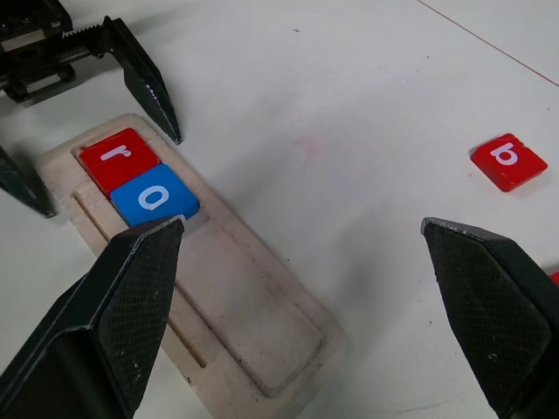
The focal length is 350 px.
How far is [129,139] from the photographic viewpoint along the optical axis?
0.186 meters

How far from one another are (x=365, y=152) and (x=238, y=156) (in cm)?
7.4

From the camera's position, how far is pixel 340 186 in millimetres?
189

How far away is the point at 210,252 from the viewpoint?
0.527 ft

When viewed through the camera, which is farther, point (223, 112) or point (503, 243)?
point (223, 112)

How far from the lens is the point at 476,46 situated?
0.264 meters

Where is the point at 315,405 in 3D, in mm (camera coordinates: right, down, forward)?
(16, 76, 133)

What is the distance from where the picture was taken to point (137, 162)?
17.7cm

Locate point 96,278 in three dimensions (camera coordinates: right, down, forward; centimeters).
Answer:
(-3.3, 1.3, 6.4)

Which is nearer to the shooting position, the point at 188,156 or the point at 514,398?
the point at 514,398

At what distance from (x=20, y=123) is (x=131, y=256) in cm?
18.4

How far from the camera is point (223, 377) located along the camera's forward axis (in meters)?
0.134

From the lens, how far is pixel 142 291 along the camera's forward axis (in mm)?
72

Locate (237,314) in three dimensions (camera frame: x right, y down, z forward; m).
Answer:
(-0.016, 0.045, 0.147)

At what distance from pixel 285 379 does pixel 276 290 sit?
0.037 meters

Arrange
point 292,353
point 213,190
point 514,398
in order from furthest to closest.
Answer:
point 213,190, point 292,353, point 514,398

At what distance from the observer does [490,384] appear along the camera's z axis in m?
0.072

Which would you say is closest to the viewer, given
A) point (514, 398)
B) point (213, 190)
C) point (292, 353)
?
point (514, 398)

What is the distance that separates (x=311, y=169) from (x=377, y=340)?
0.094m

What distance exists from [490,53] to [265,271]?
9.66 inches

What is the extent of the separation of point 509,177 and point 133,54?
22.2cm

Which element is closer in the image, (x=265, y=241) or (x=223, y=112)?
(x=265, y=241)

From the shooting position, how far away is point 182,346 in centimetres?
13.8
